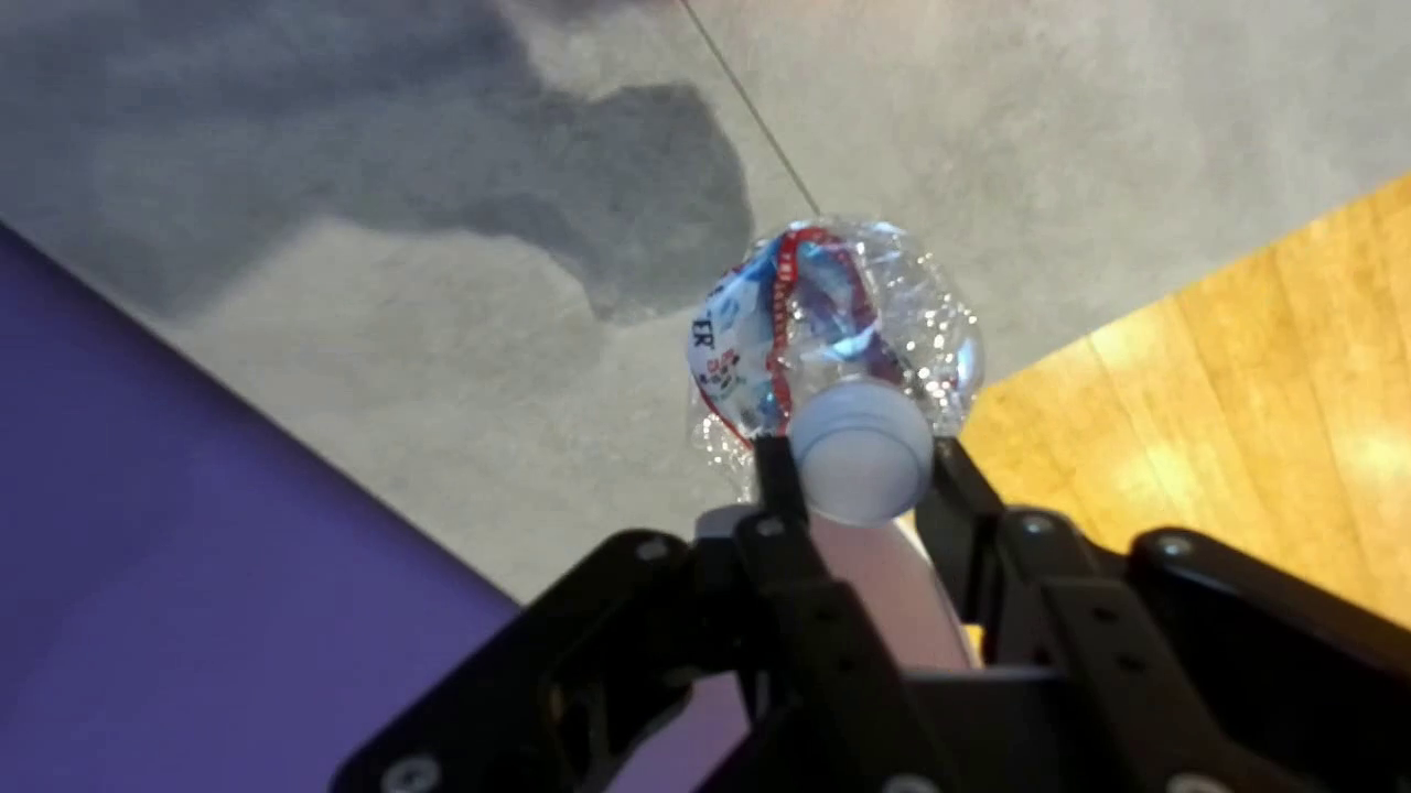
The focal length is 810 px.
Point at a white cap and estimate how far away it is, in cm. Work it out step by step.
Position in the image: (860, 427)
Endpoints: (845, 380), (884, 522)
Size in the image = √((884 - 845)² + (522 - 380)²) = 147 px
Physical size ≈ 3.0 cm
Depth = focal length × physical size / size in the image = 810 × 3.0 / 147 = 16.5 cm
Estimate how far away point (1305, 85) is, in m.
0.266
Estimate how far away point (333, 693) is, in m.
0.295
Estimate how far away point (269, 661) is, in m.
0.281
